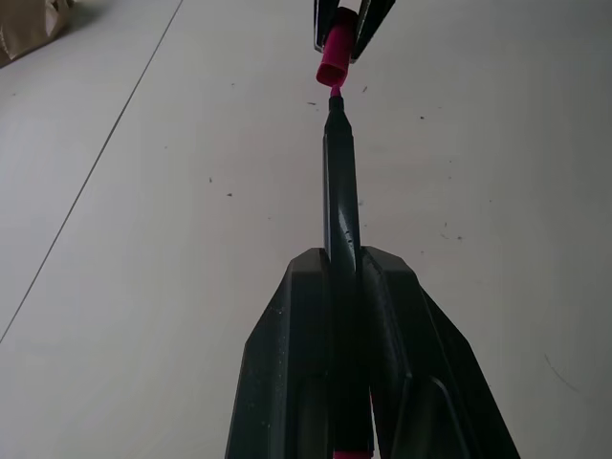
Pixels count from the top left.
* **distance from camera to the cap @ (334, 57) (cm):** 11.4
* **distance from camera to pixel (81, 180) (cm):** 25.4
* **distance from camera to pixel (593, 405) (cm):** 12.6
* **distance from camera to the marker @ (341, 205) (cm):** 10.0
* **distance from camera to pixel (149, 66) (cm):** 30.7
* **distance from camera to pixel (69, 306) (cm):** 20.1
